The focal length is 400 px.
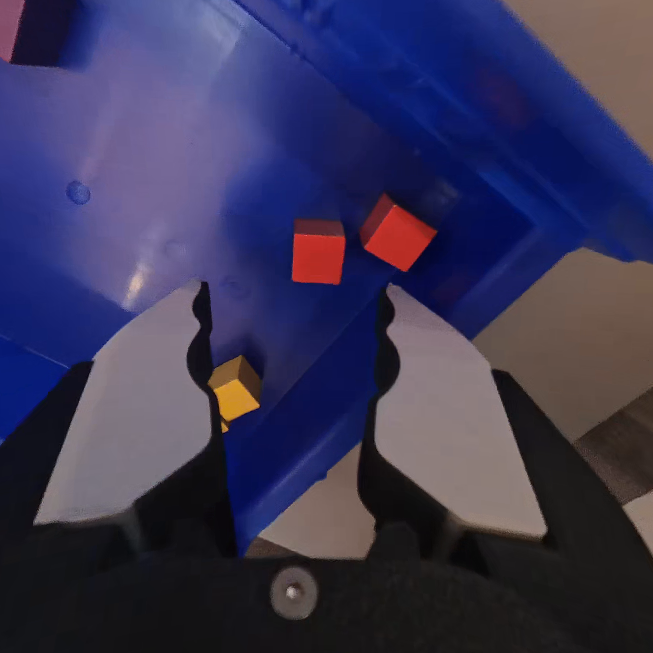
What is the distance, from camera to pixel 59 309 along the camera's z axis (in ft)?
0.60

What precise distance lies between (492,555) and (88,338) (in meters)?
0.20

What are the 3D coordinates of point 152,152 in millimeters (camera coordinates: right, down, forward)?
(-70, -69, 151)

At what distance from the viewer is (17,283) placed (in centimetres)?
17.5

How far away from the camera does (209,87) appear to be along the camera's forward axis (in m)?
0.14

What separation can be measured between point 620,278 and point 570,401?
0.07 meters

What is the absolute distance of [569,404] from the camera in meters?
0.23

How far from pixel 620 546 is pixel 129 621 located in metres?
0.07

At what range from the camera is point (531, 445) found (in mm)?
78

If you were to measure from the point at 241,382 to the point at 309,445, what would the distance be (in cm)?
4.3

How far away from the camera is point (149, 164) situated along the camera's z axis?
0.15 metres

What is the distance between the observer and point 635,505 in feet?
5.06

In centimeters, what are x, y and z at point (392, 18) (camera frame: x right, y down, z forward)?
(1.1, -5.3, 6.8)

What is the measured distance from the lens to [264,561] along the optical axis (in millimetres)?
52

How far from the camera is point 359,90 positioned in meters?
0.13

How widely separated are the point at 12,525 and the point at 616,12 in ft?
0.71

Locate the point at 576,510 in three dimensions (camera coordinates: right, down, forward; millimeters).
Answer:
(39, 29, 68)
